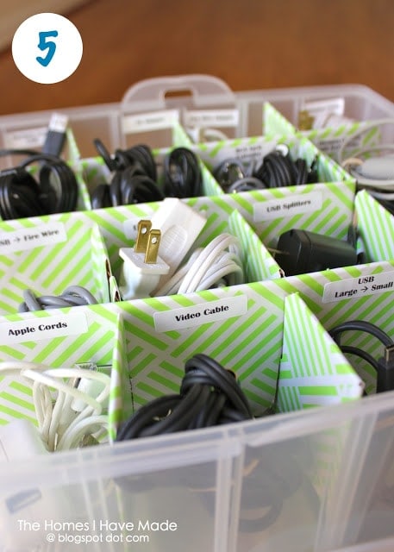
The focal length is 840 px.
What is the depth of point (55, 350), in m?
0.402
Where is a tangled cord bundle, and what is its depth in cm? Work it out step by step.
Pixel: (190, 404)
Opposite edges: (116, 436), (237, 385)
Span in the image = √((237 − 116)² + (436 − 385)²) = 131 px
True span ≈ 5.4 cm
Distance from the camera = focal length × true span / span in the image = 840 × 5.4 / 131 = 34.6 cm
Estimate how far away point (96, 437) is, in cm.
39.1
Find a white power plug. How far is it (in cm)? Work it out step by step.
Pixel: (176, 231)
Opposite edges: (160, 286), (179, 199)
Span in the image = √((179 − 160)² + (286 − 199)²) = 89 px
True span ≈ 4.8 cm
Distance from the camera = focal length × true span / span in the image = 840 × 4.8 / 89 = 45.3 cm
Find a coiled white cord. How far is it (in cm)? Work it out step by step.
Pixel: (208, 268)
Opposite edges: (154, 295), (239, 250)
Span in the image = √((239 − 154)² + (295 − 250)²) = 96 px
True span ≈ 4.8 cm
Distance from the camera = focal length × true span / span in the image = 840 × 4.8 / 96 = 42.0 cm
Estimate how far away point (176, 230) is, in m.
0.449
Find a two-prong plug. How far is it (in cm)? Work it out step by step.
Pixel: (141, 264)
Opposite edges: (134, 298), (150, 221)
Span in the image = √((150 − 134)² + (298 − 221)²) = 79 px
True span ≈ 4.0 cm
Distance from the camera = focal length × true span / span in the image = 840 × 4.0 / 79 = 42.5 cm
